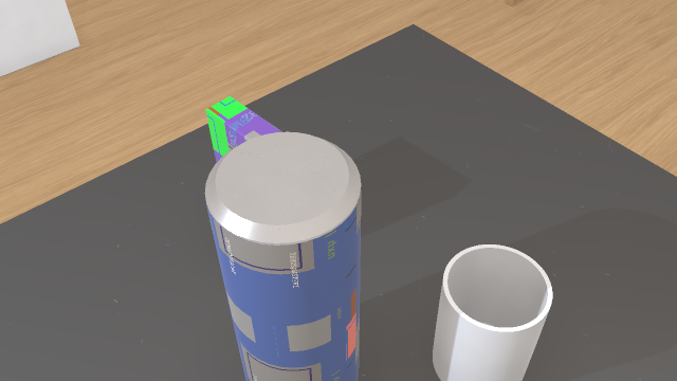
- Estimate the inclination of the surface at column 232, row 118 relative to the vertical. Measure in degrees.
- 89°
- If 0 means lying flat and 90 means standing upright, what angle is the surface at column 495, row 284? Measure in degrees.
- 90°
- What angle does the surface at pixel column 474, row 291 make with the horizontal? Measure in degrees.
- 89°
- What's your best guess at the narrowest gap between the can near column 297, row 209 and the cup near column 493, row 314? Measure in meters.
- 0.036 m
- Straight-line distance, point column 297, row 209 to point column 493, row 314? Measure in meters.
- 0.157 m
